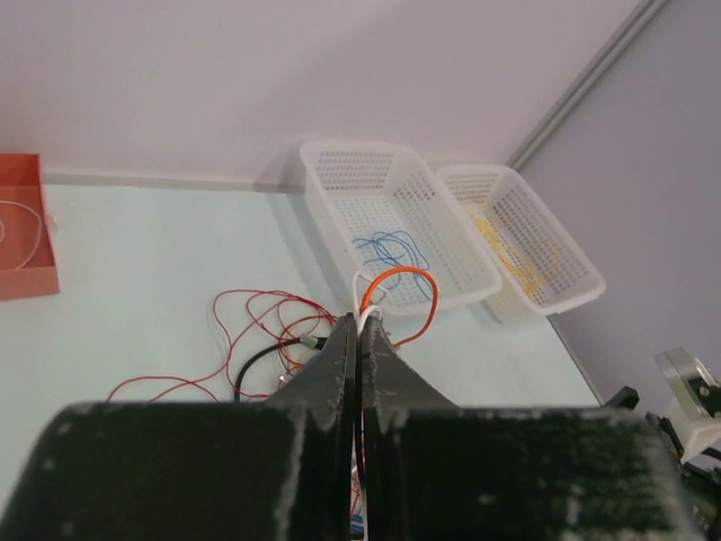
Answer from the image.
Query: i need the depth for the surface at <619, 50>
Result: 80.8cm or so.
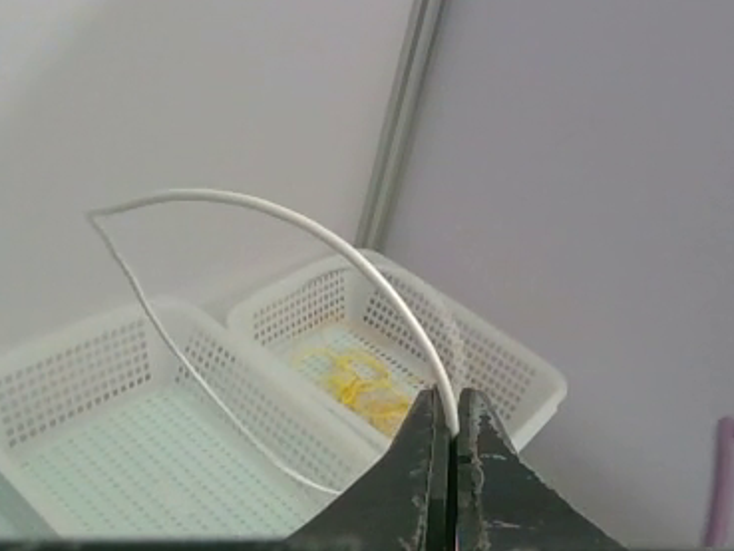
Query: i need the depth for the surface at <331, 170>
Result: 97.6cm or so.
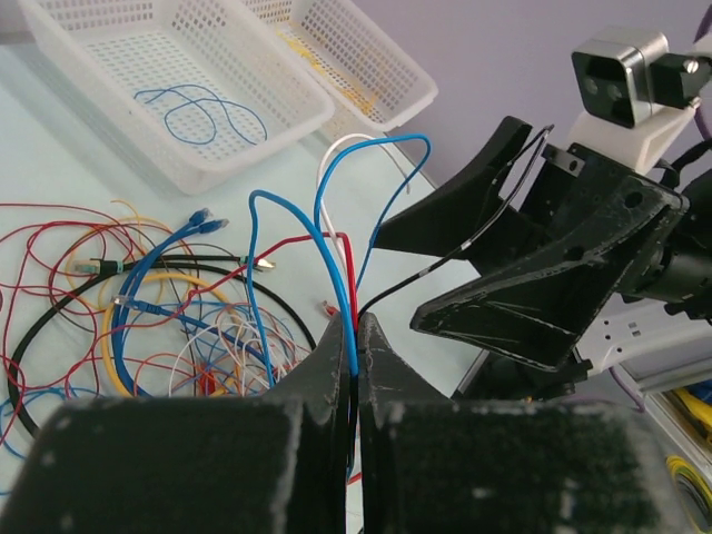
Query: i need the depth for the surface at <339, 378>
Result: 8.8cm or so.
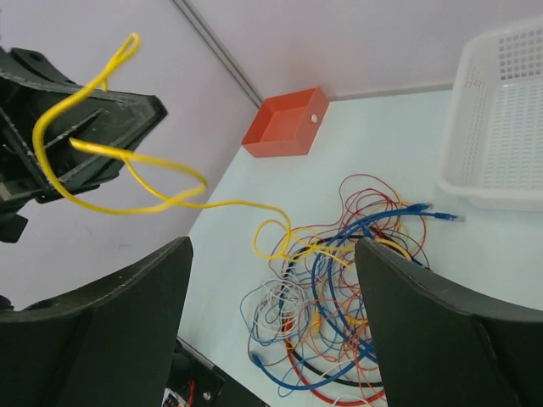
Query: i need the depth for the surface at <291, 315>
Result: 60.9cm or so.
